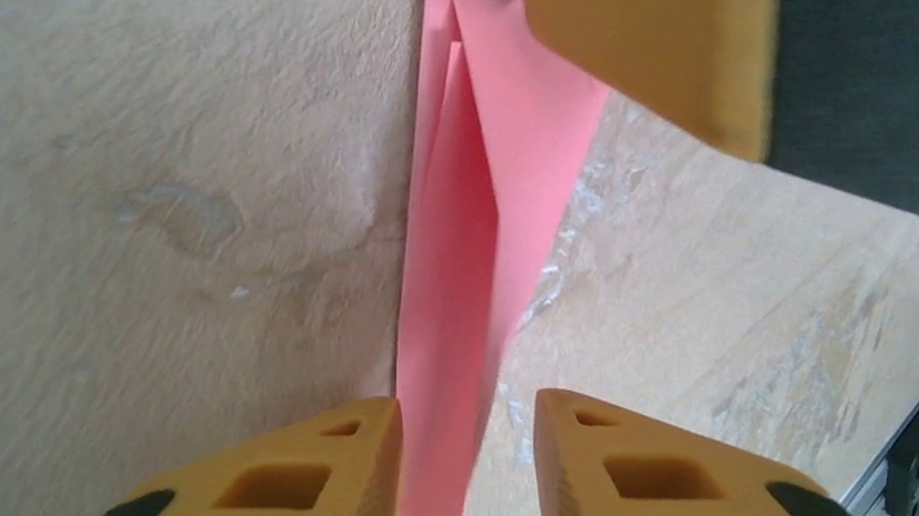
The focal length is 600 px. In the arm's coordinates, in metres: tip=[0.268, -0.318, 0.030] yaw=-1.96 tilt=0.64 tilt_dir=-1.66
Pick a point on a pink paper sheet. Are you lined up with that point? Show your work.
Pink paper sheet: pixel (506, 114)
Where the gripper would land if it went straight down: (420, 379)
Error right in the picture ≈ 0.017 m
Error up in the picture ≈ 0.045 m
Picture right, in the arm's axes = (cos(yaw), sin(yaw)) = (cos(-1.96), sin(-1.96)) = (-0.379, -0.925)
Picture up, in the arm's axes = (-sin(yaw), cos(yaw)) = (0.925, -0.379)
Move = error right × picture right + error up × picture up = 0.017 × (-0.379, -0.925) + 0.045 × (0.925, -0.379) = (0.035, -0.033) m
New position = tip + move = (0.268, -0.318) + (0.035, -0.033) = (0.303, -0.351) m
Length of the move = √(0.035² + (-0.033)²) = 0.048 m
Lined up (within 0.02 m)? 0.048 ≥ 0.02, so no
